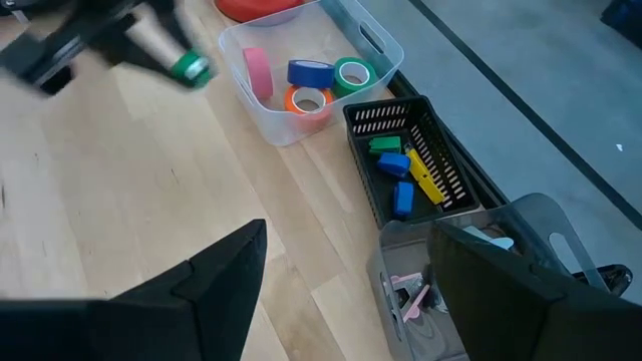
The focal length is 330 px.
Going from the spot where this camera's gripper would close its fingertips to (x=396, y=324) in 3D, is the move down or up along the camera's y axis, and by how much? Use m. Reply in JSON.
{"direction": "down", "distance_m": 0.114}

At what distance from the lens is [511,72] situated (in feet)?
5.729

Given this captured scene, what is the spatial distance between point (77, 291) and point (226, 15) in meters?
0.422

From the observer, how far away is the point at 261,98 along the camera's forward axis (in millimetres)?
441

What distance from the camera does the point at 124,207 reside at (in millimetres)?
356

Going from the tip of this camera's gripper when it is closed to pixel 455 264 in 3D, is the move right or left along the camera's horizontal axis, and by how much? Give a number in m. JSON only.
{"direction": "right", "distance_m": 0.026}

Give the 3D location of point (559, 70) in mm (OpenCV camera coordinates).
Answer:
(1326, -601, 1796)

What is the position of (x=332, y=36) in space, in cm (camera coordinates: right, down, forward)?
(1.9, -22.4, 51.2)

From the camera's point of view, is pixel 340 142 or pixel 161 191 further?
pixel 340 142

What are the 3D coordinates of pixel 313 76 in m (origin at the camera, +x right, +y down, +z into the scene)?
(-0.009, -0.131, 0.417)

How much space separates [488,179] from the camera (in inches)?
15.70

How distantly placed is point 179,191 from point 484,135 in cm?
149.7

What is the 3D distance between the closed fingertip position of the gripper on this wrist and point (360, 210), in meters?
0.281

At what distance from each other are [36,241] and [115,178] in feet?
0.307

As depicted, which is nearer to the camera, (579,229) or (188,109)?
(188,109)

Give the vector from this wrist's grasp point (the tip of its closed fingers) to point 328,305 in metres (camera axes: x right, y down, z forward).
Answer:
(-0.002, 0.111, 0.226)

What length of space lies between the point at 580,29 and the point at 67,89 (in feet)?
8.571

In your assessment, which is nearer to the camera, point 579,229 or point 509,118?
point 579,229

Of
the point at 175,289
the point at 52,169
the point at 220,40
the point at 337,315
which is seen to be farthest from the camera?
the point at 220,40

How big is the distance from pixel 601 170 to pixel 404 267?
166.9 centimetres

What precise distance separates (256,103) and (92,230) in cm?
21.8

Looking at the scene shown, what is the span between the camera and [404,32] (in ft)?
5.896

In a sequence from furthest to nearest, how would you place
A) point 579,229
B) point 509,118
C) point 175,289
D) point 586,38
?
point 586,38, point 509,118, point 579,229, point 175,289

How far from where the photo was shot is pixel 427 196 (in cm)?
39.9

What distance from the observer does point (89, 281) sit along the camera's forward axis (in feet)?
1.046

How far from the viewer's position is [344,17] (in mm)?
488

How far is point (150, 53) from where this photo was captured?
0.252 m
